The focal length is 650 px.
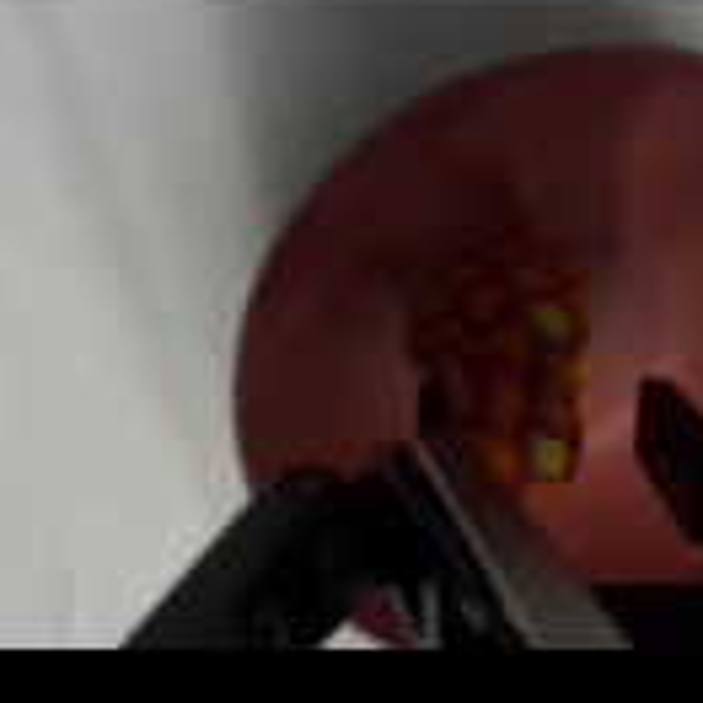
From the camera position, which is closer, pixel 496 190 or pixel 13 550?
pixel 496 190

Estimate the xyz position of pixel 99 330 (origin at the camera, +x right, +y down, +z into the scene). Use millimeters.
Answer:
(-81, -7, 221)

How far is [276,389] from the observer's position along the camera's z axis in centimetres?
17.2

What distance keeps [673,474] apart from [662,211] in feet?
0.308

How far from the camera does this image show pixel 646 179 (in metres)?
0.179

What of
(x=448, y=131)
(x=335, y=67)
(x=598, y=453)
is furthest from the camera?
(x=598, y=453)

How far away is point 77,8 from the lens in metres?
0.185

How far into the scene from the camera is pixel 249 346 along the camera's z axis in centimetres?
15.5

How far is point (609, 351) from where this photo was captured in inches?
8.21

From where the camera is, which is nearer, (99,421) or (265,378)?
(265,378)

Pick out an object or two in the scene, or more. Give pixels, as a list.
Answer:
- red ball [507,367]

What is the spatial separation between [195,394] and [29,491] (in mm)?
73

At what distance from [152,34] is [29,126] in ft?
0.152

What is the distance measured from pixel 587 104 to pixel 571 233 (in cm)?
4.8

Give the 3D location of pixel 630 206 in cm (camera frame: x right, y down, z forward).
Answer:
(8.5, -4.4, 18.8)

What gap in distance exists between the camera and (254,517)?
104 mm

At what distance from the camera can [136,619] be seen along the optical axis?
0.870ft

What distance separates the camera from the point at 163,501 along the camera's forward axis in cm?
24.5
